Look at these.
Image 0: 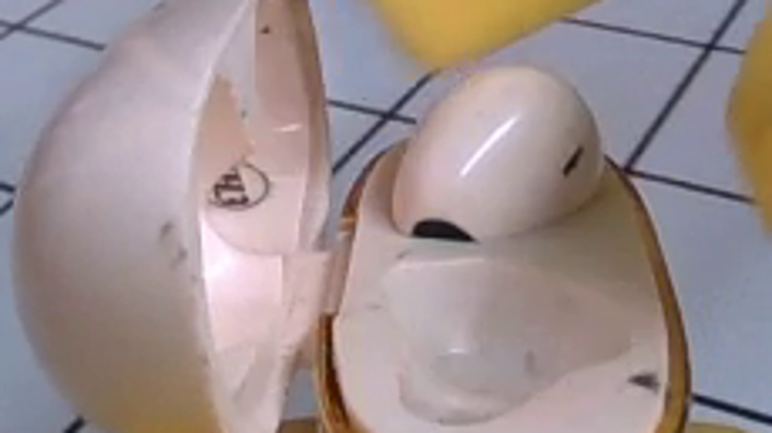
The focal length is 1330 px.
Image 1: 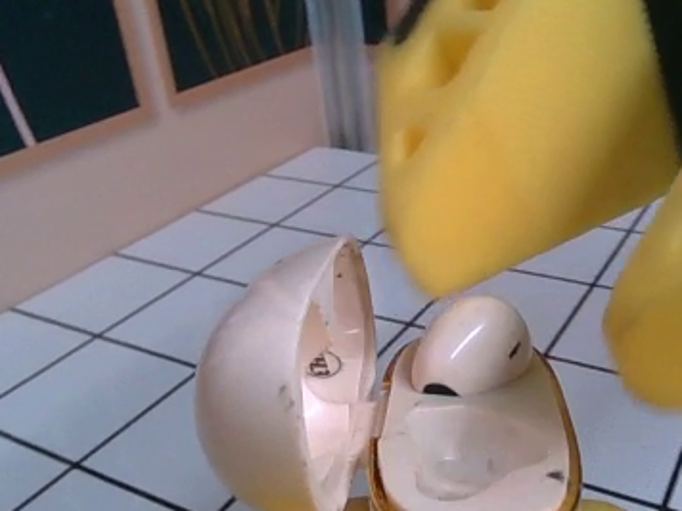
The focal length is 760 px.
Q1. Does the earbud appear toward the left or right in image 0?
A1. right

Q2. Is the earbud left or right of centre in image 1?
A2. right

